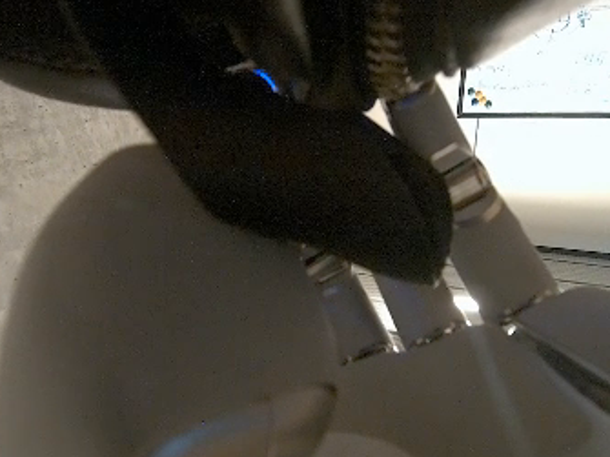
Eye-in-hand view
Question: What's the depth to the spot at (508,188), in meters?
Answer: about 2.108 meters

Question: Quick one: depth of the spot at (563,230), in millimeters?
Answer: about 2079 millimeters

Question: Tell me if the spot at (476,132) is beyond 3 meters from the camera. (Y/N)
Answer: N

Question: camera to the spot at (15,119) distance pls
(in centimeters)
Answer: about 87.4 centimeters

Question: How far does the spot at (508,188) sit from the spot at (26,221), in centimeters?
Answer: about 207.1 centimeters

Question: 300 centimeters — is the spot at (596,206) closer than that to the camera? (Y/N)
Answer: Y

